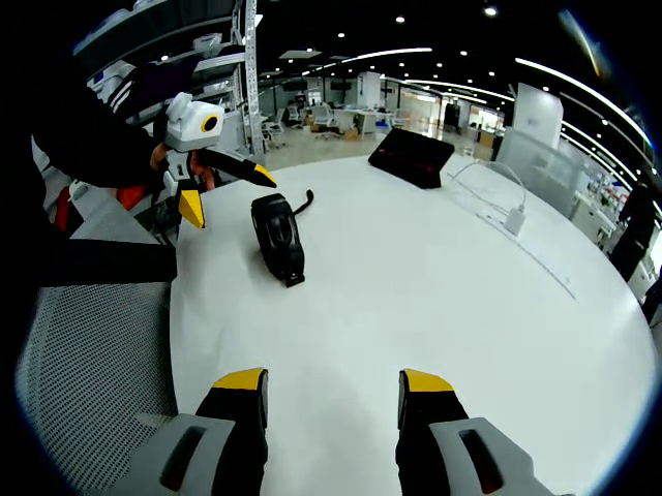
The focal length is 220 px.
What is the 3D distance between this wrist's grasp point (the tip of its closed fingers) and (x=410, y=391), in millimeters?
54

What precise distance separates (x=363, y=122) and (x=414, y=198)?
12.543ft

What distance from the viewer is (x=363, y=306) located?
0.23 metres

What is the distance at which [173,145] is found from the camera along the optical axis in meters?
0.19

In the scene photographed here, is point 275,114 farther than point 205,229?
Yes

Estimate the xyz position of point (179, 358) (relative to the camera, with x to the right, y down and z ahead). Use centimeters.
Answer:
(-16.7, 10.4, 17.9)

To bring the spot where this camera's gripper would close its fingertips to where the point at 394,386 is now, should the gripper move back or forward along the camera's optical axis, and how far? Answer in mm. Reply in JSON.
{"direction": "forward", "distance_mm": 41}

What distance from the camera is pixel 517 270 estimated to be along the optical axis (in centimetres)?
26.9

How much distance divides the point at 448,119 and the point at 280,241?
5990 millimetres

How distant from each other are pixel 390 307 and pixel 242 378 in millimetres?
179

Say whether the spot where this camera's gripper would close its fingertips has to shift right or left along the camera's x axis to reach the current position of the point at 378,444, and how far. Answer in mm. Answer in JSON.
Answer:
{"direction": "right", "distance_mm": 32}

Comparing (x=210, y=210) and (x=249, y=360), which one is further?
(x=210, y=210)

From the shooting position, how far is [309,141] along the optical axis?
349.3 centimetres

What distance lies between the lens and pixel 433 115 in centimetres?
410.5

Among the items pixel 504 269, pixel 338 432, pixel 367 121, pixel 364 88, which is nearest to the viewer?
pixel 338 432

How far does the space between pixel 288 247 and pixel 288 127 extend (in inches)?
201.54

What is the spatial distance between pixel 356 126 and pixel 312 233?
4.02m

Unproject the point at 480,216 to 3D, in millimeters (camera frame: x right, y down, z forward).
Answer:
(314, -99, 385)

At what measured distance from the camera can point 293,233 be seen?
25.2 cm

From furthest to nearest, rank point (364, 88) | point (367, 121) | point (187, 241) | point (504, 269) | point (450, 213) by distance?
1. point (364, 88)
2. point (367, 121)
3. point (450, 213)
4. point (187, 241)
5. point (504, 269)

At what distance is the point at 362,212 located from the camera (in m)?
0.38

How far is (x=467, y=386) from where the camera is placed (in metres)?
0.16

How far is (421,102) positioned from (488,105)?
1.80 metres

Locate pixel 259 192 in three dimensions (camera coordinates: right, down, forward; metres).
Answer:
(-0.170, -0.161, 0.465)

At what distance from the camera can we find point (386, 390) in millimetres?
165

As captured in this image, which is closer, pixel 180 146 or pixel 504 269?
pixel 180 146

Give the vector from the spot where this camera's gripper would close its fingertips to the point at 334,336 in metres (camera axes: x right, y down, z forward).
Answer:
(-0.003, 0.011, 0.082)
